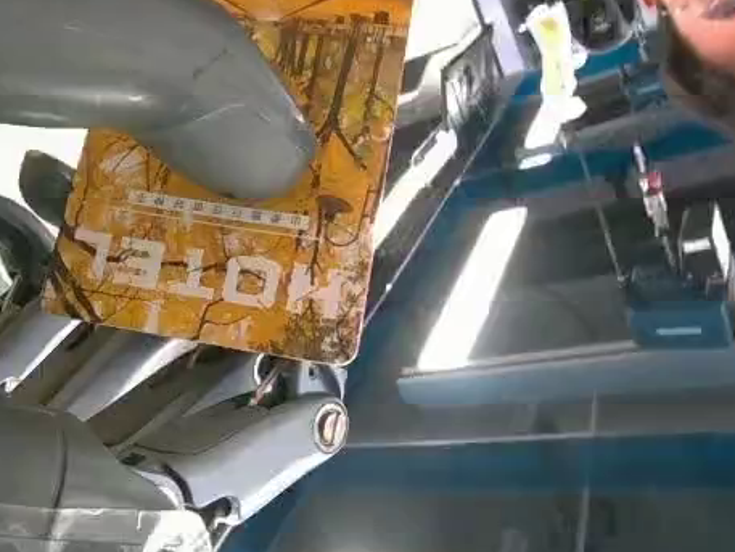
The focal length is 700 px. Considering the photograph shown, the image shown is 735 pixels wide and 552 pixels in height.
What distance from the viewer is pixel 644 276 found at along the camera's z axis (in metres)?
2.21

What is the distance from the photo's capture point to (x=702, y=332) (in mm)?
2071

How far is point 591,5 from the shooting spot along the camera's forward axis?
6.419ft

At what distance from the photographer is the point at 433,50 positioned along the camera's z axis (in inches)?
288.64

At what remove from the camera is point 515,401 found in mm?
2674

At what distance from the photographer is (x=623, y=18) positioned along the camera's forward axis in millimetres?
1991

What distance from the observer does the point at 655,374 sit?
2418 millimetres

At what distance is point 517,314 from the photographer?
346.9cm

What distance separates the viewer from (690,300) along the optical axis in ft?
6.74
